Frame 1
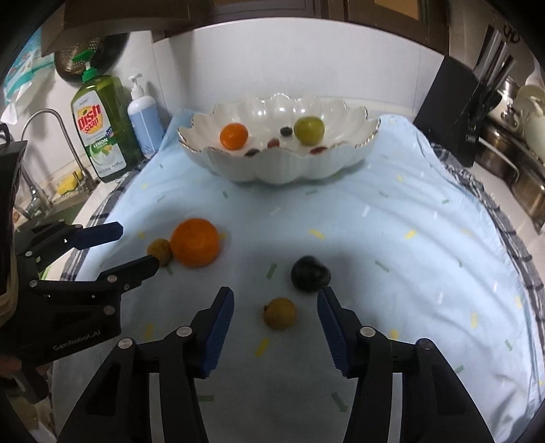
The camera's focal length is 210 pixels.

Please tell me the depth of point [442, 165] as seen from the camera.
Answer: Somewhere near 286 mm.
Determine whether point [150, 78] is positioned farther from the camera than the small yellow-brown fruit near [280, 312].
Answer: Yes.
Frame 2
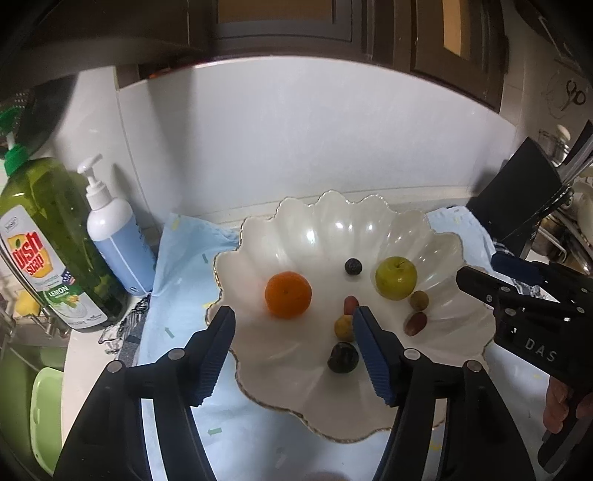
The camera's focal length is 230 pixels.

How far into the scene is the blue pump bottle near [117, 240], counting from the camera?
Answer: The depth is 184 mm.
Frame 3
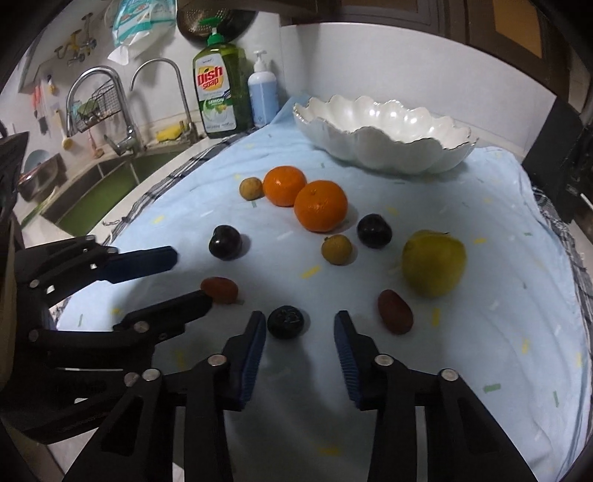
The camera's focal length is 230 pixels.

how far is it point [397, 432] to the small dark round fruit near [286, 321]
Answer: About 94 mm apart.
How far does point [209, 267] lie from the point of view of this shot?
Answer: It's roughly 176 mm from the lens.
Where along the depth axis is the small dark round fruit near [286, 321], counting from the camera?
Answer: I'd say 131 mm.
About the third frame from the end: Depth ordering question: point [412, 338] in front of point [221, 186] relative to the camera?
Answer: Yes.
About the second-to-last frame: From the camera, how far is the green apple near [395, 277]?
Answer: Maybe 220 mm.
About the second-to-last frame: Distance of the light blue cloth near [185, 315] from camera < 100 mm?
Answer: No.
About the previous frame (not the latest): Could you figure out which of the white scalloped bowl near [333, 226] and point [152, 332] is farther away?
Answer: I'd go with the white scalloped bowl near [333, 226].
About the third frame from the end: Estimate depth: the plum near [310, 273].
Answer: That's 147 mm.
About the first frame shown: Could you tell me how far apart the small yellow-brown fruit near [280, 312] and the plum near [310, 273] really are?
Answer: Around 35 mm, point to point.
